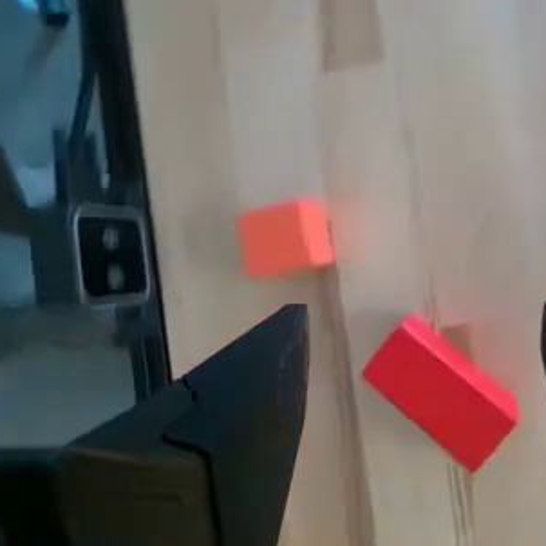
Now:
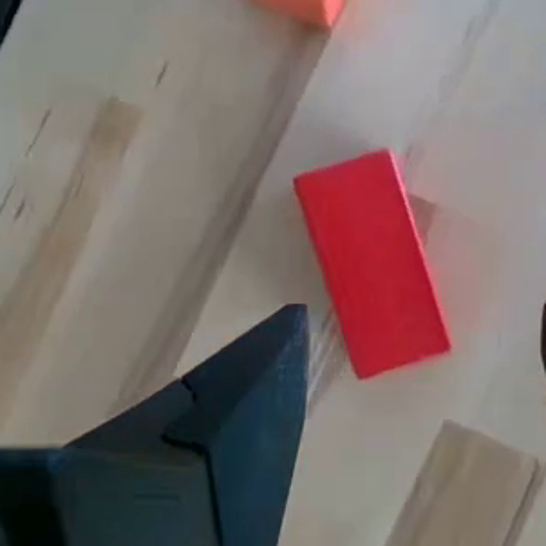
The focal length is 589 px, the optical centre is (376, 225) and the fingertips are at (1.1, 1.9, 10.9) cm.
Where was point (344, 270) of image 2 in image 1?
[421, 412]
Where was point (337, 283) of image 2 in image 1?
[423, 419]
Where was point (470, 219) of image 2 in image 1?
[492, 320]
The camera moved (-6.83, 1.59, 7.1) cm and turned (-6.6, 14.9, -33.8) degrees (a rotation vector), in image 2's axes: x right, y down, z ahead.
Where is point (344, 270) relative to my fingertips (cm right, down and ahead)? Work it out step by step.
In image 1: (421, 412)
Lens distortion: small
Without the rotation = (421, 412) rotated by (6.6, -14.9, 33.8) degrees = (182, 297)
Shift in x = 182 - 344 = -162 px
Pixels from centre = 182 - 376 = -194 px
Depth = (focal length * move right - pixels from centre * move ahead) / shift = (589 * (-6.83) - (-194) * 7.1) / (-162) = (-4022.87 - (-1377.4)) / (-162) = -2645.47 / (-162) = 16.3 cm
Right of the camera = (x - centre x) * depth / focal length = (344 - 376) * 16.3 / 589 = -0.9 cm
Down from the camera = (y - centre y) * depth / focal length = (270 - 225) * 16.3 / 589 = 1.2 cm
Offset = (right, down, depth) - fingertips = (-0.9, 1.2, 16.3) - (1.1, 1.9, 10.9) = (-2.0, -0.7, 5.4) cm
Would closing now pinch that exact spot? no
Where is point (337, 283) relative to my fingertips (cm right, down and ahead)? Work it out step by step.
In image 1: (423, 419)
Lens distortion: small
Without the rotation = (423, 419) rotated by (6.6, -14.9, 33.8) degrees = (180, 304)
Shift in x = 180 - 337 = -157 px
Pixels from centre = 180 - 376 = -196 px
Depth = (focal length * move right - pixels from centre * move ahead) / shift = (589 * (-6.83) - (-196) * 7.1) / (-157) = (-4022.87 - (-1391.6)) / (-157) = -2631.27 / (-157) = 16.8 cm
Right of the camera = (x - centre x) * depth / focal length = (337 - 376) * 16.8 / 589 = -1.1 cm
Down from the camera = (y - centre y) * depth / focal length = (283 - 225) * 16.8 / 589 = 1.7 cm
Offset = (right, down, depth) - fingertips = (-1.1, 1.7, 16.8) - (1.1, 1.9, 10.9) = (-2.2, -0.2, 5.9) cm
Would closing now pinch that exact spot? no
